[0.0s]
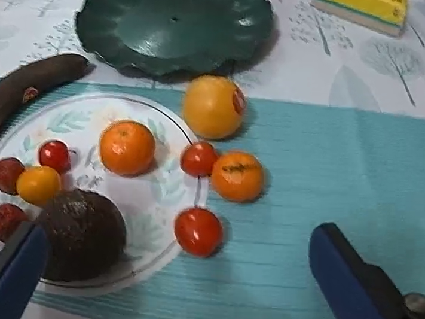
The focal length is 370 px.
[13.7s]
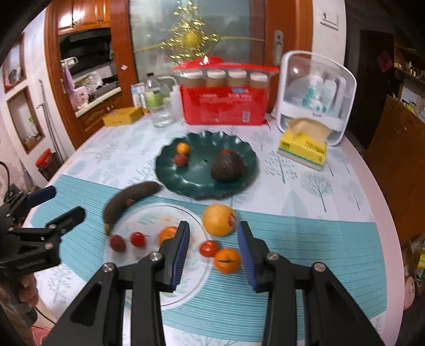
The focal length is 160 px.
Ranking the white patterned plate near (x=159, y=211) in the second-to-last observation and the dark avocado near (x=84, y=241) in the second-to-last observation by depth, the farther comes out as the white patterned plate.
